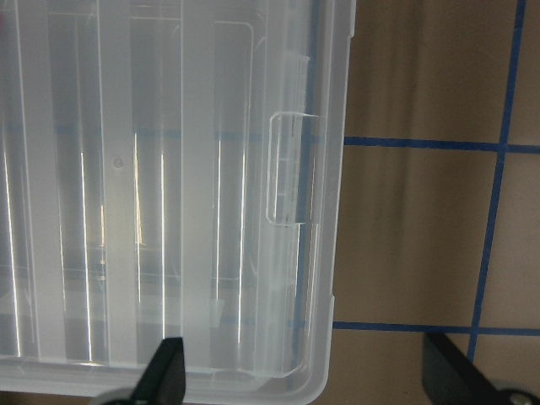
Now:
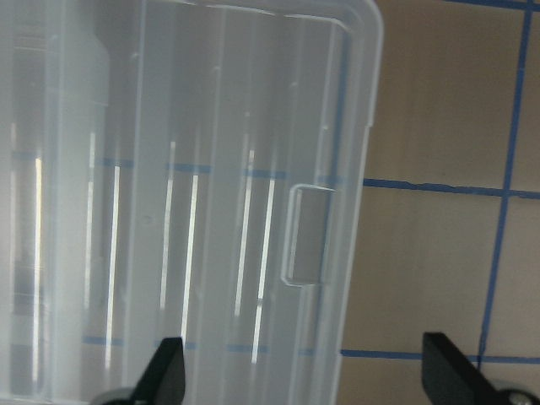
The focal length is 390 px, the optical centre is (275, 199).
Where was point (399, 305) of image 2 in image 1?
out of view
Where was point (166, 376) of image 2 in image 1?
on the gripper
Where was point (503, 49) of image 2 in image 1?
out of view
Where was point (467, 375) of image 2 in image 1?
on the gripper
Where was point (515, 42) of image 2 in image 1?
out of view
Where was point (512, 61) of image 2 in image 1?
out of view
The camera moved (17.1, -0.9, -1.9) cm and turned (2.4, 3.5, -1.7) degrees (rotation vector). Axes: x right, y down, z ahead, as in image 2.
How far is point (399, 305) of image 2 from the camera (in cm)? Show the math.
Match in image 1: out of view, so can't triangulate
Depth by eye ≈ 53.7 cm
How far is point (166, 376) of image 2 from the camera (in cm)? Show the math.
Match in image 1: it moves with the camera, so can't triangulate
Depth by eye ≈ 12.1 cm
